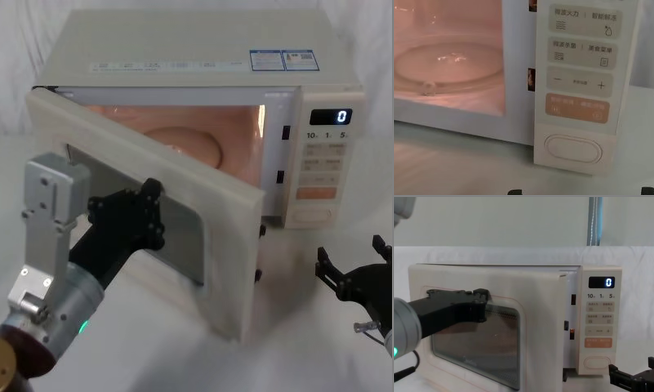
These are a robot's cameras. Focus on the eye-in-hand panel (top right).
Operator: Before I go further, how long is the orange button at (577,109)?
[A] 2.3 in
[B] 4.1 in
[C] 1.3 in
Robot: A
